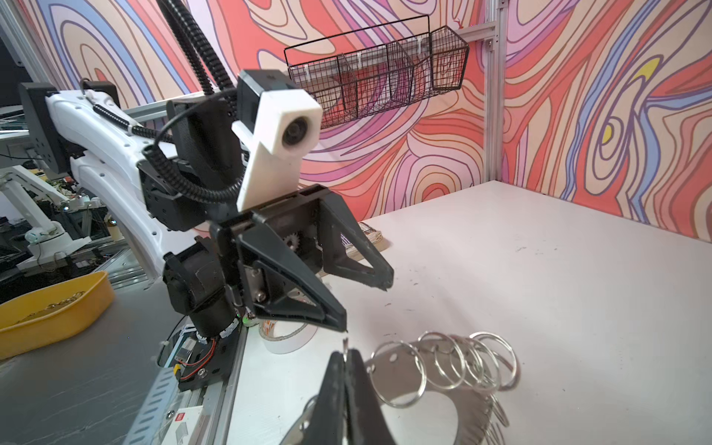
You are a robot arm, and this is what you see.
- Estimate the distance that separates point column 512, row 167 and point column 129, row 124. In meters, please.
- 0.858 meters
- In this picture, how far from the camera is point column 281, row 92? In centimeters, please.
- 14.8 centimeters
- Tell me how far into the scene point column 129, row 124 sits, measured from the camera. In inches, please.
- 11.9 inches
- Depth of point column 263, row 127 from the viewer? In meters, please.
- 0.150 meters
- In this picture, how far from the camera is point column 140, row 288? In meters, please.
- 0.623 meters
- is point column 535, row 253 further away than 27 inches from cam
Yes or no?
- no
